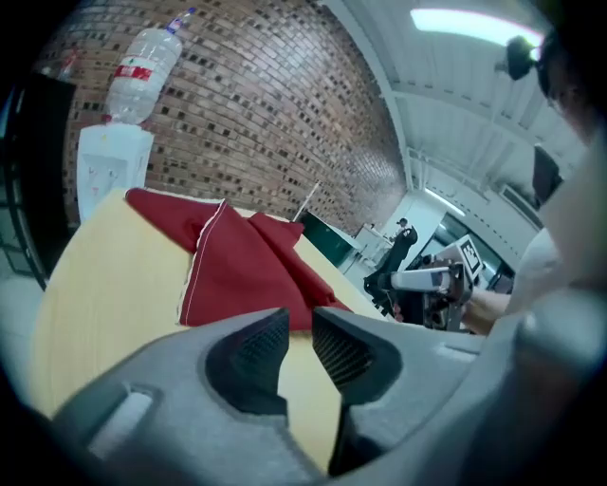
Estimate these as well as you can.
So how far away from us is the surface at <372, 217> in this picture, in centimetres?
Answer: 326cm.
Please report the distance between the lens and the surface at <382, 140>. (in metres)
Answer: 1.76m.
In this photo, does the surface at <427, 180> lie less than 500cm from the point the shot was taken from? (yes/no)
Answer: Yes.
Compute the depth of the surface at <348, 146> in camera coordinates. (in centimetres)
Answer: 147cm.
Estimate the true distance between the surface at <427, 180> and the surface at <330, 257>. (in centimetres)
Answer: 388cm.
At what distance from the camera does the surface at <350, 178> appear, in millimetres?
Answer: 1864mm.
